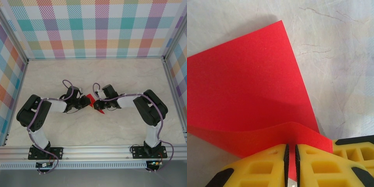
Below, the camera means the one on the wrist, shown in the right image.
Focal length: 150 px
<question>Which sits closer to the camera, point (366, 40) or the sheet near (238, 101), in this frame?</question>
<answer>The sheet near (238, 101)</answer>
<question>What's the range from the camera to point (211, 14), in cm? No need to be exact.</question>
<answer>About 7 cm</answer>
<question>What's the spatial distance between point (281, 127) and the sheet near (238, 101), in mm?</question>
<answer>About 28 mm</answer>
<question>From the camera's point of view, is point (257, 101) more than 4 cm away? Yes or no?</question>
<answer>Yes</answer>
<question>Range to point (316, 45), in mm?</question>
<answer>About 125 mm</answer>
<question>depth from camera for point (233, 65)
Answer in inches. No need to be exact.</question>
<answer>About 3 in</answer>
